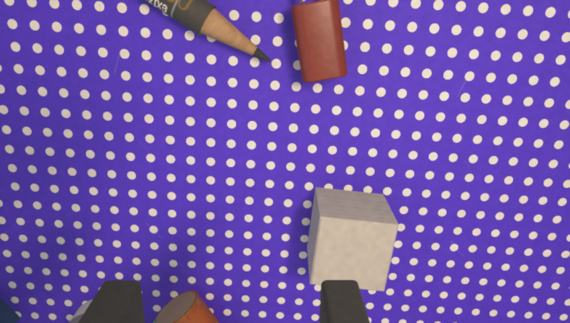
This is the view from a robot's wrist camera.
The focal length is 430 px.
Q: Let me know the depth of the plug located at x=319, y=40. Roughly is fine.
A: 9 inches
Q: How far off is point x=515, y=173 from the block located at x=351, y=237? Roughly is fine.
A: 5 inches
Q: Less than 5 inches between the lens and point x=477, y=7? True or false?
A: False
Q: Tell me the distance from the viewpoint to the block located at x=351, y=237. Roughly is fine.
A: 9 inches
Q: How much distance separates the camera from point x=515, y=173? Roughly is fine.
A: 10 inches
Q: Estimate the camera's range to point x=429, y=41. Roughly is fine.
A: 9 inches
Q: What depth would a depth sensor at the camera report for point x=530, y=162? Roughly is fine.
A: 10 inches
